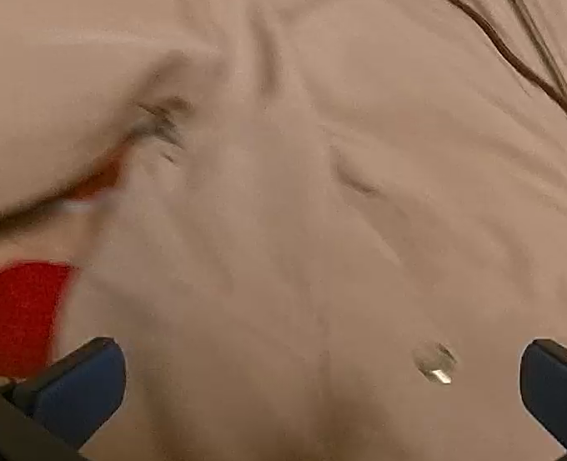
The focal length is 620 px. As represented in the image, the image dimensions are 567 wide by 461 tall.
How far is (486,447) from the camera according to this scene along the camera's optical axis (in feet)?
0.581

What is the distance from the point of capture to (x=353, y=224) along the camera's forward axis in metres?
0.229

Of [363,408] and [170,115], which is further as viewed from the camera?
[170,115]

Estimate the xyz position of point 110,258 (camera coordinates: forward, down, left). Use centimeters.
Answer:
(21.8, 1.1, 6.2)

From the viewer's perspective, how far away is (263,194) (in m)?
0.230

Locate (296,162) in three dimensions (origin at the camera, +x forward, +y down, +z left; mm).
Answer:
(241, -26, -5)

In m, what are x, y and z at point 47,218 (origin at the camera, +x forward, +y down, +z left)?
(0.244, -0.004, 0.098)

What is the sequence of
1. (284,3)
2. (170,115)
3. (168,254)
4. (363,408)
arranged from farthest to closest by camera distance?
(284,3) → (170,115) → (168,254) → (363,408)

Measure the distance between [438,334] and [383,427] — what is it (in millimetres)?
42

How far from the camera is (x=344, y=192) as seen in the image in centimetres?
23.8

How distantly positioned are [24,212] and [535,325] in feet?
0.678

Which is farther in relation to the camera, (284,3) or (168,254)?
(284,3)

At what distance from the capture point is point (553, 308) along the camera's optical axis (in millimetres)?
219

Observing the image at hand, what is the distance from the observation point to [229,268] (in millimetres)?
208

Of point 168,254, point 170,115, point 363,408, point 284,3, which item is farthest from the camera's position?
point 284,3

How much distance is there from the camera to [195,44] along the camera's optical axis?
26.0cm

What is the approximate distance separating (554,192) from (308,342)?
13.7 cm

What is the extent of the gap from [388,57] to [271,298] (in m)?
0.153

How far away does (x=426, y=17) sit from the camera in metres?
0.321

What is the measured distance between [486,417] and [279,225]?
0.098 meters

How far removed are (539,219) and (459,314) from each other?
0.219ft

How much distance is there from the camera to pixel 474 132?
0.890ft

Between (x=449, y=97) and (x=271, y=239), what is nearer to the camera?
(x=271, y=239)
